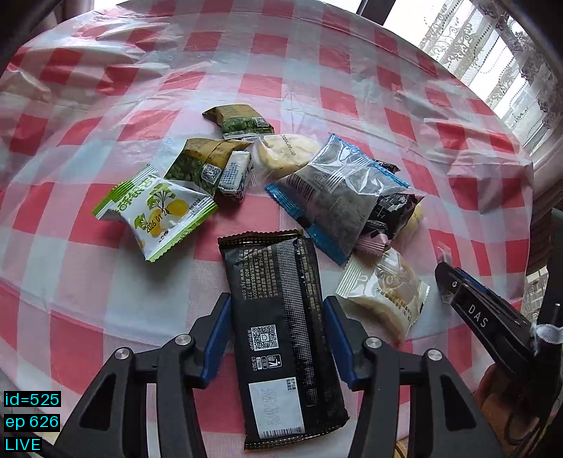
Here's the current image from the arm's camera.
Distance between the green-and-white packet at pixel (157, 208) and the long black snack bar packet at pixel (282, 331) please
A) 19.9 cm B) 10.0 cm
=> B
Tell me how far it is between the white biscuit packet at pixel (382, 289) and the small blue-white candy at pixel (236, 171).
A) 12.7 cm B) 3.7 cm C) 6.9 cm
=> A
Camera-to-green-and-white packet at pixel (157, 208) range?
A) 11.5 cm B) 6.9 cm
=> A
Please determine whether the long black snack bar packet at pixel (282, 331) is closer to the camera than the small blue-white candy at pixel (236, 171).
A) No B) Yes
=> B
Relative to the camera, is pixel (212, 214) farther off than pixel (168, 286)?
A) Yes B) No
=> A
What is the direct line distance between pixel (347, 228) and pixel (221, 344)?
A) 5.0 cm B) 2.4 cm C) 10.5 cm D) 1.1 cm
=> C
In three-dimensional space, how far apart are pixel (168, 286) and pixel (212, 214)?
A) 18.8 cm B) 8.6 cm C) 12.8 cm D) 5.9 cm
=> D
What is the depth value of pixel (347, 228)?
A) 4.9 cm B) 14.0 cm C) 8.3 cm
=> B
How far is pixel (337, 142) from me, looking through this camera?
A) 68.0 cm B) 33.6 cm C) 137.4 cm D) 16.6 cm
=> D
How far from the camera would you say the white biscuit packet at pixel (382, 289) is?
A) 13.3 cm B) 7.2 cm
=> A
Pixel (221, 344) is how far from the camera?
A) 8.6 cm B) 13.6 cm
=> A
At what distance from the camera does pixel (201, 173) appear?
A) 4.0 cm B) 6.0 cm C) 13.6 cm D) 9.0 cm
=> C
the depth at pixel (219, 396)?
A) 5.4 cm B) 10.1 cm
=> B
